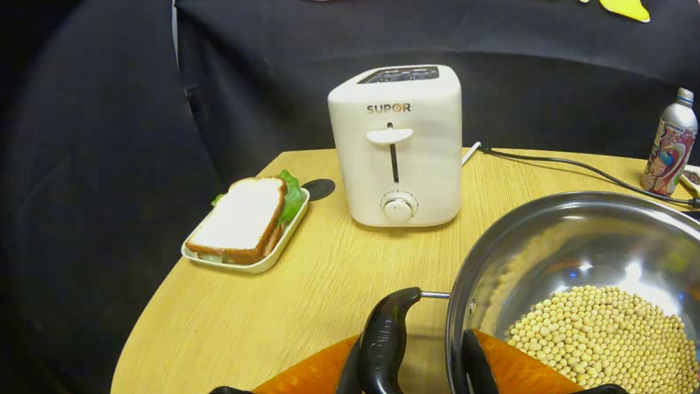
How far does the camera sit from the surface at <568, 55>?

37.1 cm

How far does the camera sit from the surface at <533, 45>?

38.7 cm

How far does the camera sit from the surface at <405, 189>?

25.8 cm

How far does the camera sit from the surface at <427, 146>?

22.9 cm

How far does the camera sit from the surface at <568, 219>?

17.2 cm

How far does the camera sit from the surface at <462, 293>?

13.9 cm

